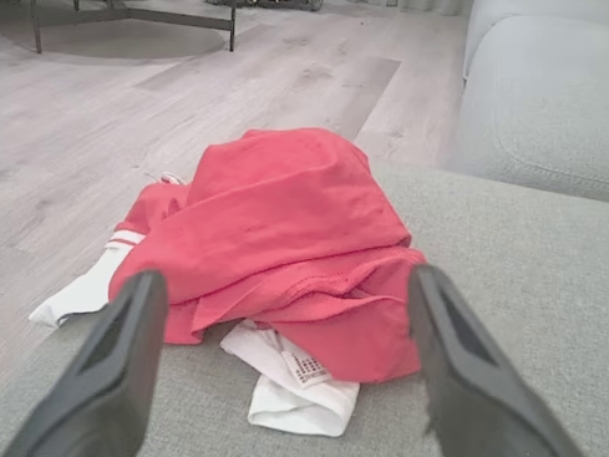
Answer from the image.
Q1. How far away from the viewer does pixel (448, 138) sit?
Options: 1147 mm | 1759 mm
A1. 1759 mm

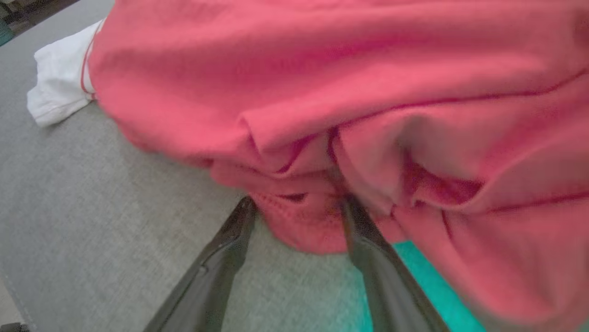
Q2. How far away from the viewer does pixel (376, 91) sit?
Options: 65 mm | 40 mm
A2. 65 mm

